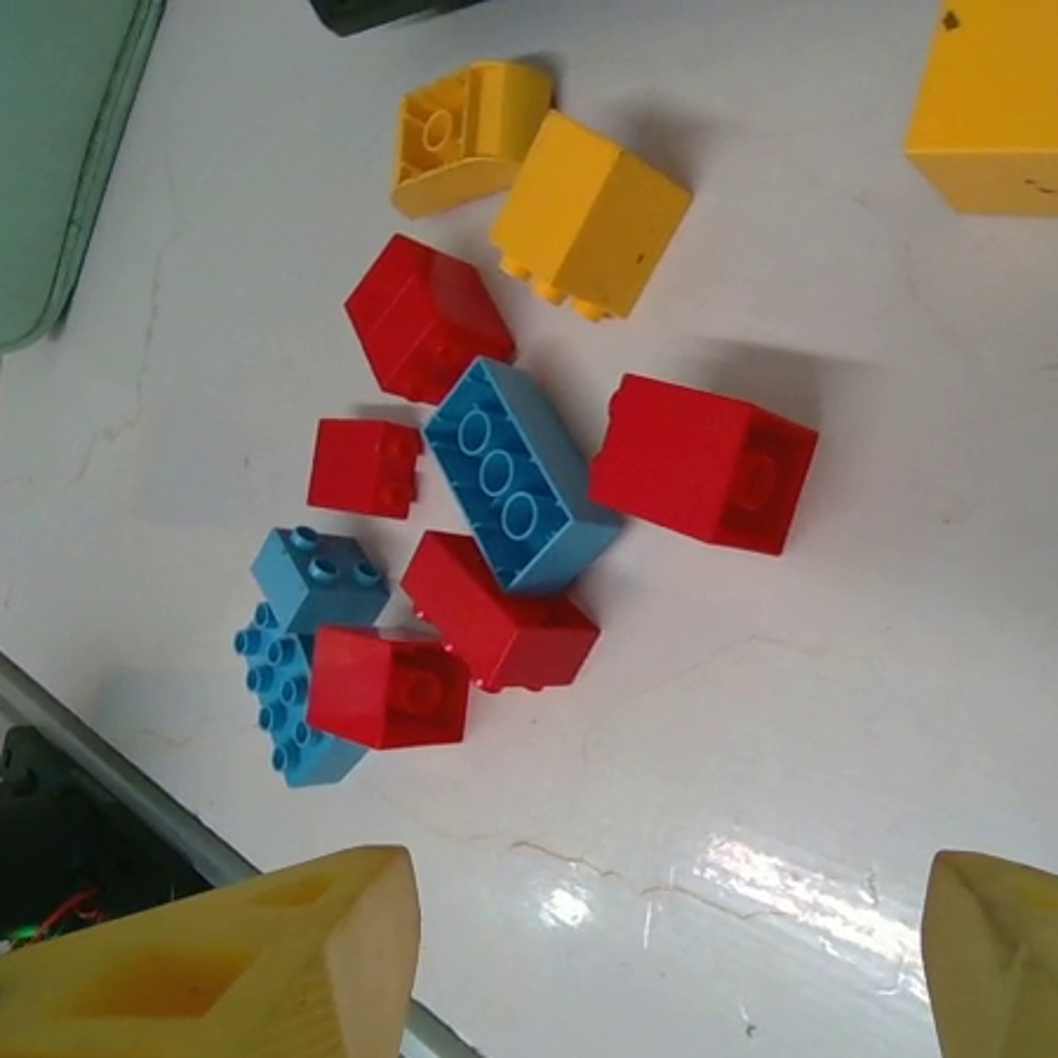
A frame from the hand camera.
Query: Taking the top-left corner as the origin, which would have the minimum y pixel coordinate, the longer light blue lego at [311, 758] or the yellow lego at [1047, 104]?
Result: the yellow lego
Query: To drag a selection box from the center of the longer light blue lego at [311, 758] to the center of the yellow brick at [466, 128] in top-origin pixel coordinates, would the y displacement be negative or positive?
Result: negative
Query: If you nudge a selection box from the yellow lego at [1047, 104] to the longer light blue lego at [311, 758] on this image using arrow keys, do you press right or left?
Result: left
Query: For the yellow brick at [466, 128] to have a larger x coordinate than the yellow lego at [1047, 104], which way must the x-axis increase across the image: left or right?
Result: left
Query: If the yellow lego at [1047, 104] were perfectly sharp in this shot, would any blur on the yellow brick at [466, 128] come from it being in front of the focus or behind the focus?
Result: behind the focus
